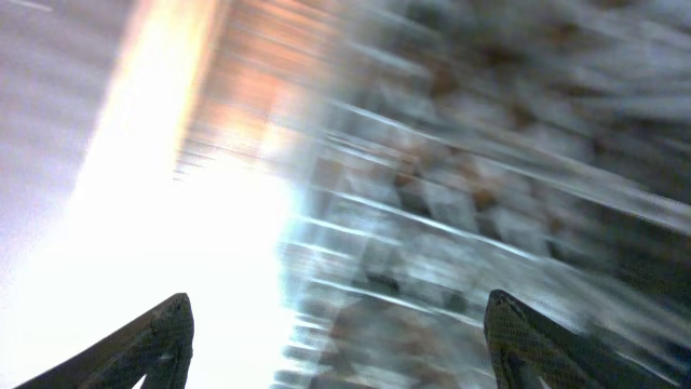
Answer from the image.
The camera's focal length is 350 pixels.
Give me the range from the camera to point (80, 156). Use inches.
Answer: 7.6
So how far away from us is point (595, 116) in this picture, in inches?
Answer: 8.3
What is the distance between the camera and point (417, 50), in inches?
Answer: 7.6
